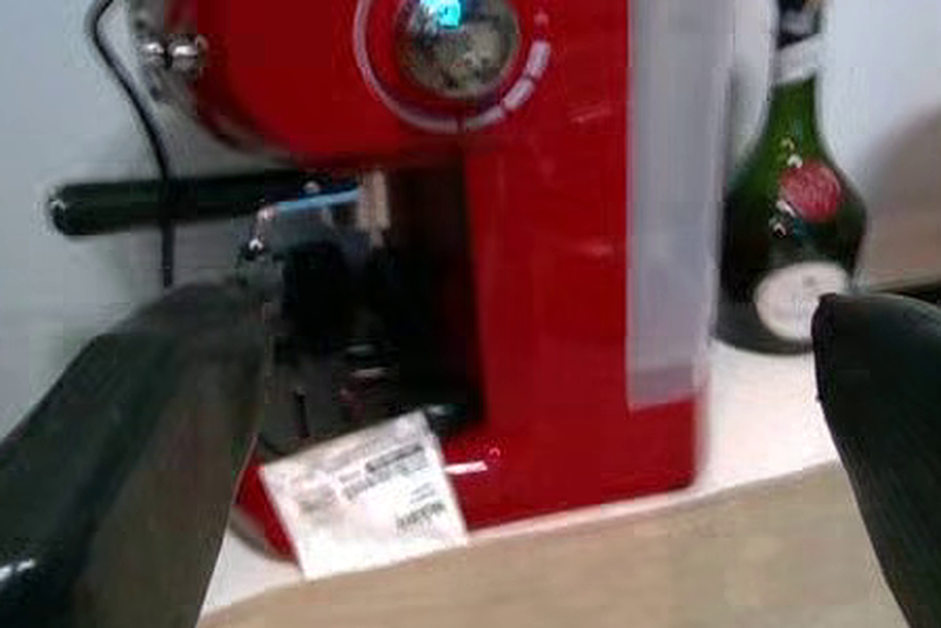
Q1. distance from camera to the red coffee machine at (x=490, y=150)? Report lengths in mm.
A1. 353 millimetres

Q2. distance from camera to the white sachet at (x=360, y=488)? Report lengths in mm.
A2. 377 millimetres

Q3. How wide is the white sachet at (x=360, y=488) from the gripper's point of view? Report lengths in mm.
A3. 76 millimetres

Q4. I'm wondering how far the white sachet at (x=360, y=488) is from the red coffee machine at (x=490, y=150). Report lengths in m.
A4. 0.158 metres

